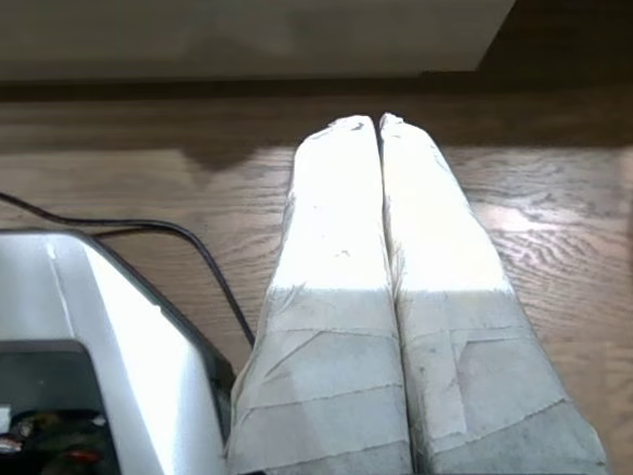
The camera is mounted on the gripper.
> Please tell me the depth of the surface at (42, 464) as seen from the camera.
0.603 m.
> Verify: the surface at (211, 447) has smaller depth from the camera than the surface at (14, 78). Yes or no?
Yes.
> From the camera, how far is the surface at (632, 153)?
0.835 m.
